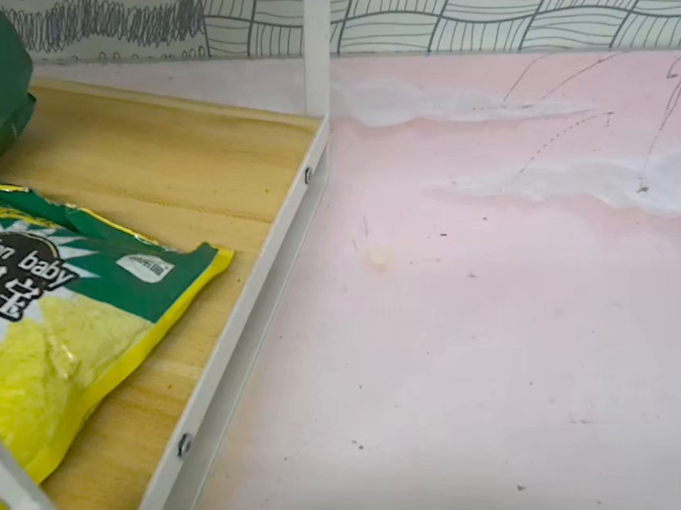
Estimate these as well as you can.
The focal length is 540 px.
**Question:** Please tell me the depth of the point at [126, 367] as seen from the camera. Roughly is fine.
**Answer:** approx. 15 cm

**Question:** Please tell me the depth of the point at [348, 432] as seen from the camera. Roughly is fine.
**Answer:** approx. 19 cm

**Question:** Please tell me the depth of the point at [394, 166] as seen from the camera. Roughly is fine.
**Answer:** approx. 30 cm

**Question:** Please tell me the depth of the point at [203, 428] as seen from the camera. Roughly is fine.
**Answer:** approx. 19 cm

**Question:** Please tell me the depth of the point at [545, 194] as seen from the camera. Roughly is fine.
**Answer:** approx. 29 cm

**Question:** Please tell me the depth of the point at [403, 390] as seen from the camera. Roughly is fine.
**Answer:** approx. 21 cm

